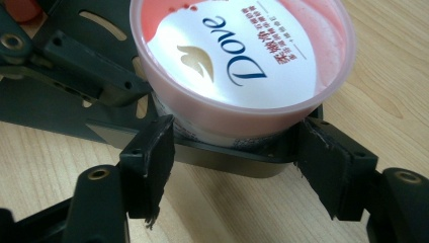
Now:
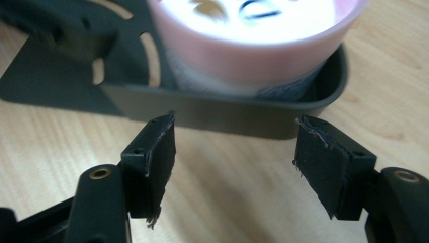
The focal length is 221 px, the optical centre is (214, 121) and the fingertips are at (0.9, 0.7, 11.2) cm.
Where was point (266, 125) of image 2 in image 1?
[244, 167]
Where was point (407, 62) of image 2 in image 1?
[390, 110]
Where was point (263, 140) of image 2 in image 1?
[242, 176]
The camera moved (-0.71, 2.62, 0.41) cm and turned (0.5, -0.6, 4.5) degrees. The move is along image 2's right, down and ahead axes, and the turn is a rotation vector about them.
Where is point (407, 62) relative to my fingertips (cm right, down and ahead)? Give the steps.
Same point in image 1: (390, 110)
Lens distortion: small
Corrected for the turn = (390, 110) rotated by (-0.5, 0.6, -4.5) degrees = (392, 98)
Shift in y = 98 − 62 = 36 px
Pixels from centre = 98 − 121 = -23 px
Depth = (focal length × move down − pixels from centre × move ahead) ÷ shift = (221 × 2.62 − (-23) × 0.41) ÷ 36 = (579.02 − (-9.43)) ÷ 36 = 588.45 ÷ 36 = 16.3 cm
Right of the camera ≈ 14.4 cm
Down from the camera ≈ -4.4 cm
From the fingertips = (right, down, depth) − fingertips = (14.4, -4.4, 16.3) − (0.9, 0.7, 11.2) = (13.5, -5.1, 5.1) cm
Would the fingertips close on that exact spot? no
